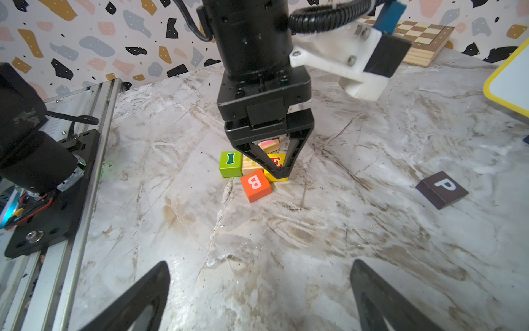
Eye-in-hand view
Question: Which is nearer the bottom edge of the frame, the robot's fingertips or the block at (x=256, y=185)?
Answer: the robot's fingertips

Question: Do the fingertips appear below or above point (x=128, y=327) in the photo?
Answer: above

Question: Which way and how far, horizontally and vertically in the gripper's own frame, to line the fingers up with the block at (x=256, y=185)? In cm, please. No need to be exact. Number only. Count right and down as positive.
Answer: (-1, 3)

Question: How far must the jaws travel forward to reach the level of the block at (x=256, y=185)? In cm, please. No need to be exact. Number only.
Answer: 13

